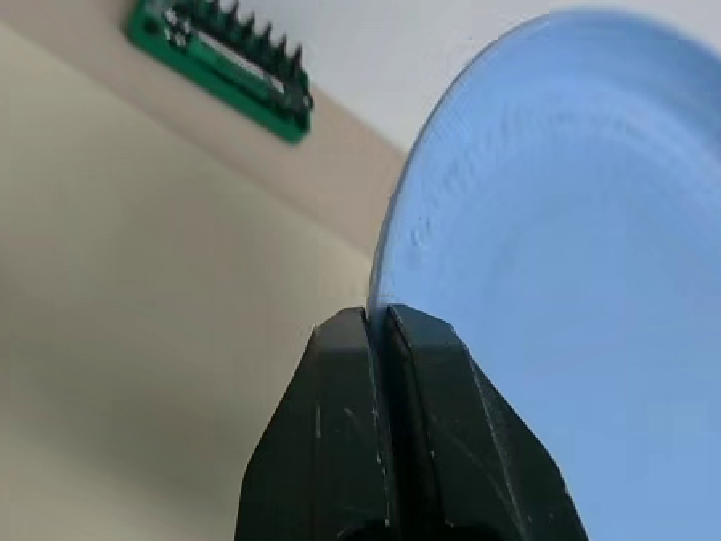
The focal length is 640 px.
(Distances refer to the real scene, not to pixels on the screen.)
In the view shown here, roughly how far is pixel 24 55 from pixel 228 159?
0.130 metres

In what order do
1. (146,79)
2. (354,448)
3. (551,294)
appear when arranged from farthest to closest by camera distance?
(146,79)
(551,294)
(354,448)

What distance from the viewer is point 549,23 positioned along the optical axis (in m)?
0.158

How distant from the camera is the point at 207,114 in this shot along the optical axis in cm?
41.5

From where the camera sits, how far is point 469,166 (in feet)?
0.460

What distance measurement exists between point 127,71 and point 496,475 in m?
0.381

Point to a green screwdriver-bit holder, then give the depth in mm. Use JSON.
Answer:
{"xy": [225, 45], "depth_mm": 448}

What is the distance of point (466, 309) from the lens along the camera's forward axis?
13.2 cm

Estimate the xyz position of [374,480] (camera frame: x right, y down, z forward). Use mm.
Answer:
(1, 21, 63)

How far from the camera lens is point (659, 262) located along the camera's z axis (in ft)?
0.590

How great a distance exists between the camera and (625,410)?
15.5cm

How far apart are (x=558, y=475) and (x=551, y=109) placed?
116mm

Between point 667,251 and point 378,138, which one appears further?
point 378,138

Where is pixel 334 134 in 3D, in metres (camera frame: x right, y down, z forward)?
(-0.022, -0.114, 0.531)

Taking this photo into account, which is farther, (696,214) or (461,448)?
(696,214)

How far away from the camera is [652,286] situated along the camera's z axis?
176 millimetres

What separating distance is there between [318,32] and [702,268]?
410mm

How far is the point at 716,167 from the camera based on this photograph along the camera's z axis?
197 millimetres
